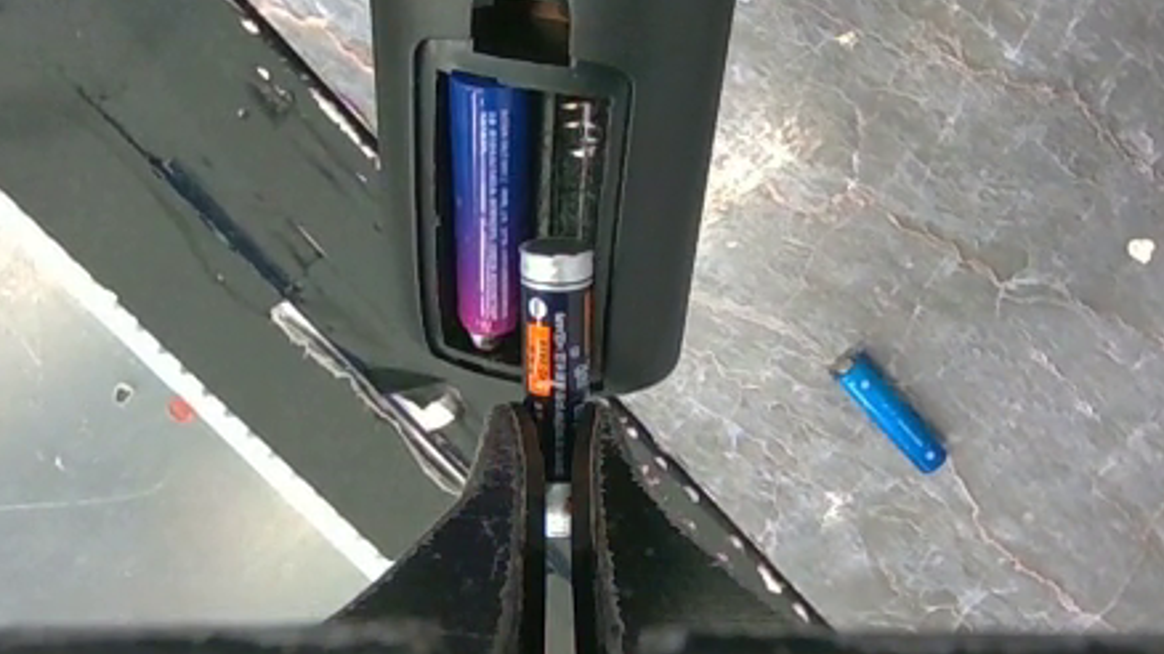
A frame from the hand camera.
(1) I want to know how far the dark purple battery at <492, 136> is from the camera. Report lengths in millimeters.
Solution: 130mm
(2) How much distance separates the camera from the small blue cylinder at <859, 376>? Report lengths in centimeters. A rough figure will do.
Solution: 31cm
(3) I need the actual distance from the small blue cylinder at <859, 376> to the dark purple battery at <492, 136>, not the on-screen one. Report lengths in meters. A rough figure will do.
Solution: 0.20m
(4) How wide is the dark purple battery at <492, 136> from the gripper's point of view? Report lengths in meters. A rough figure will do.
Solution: 0.01m
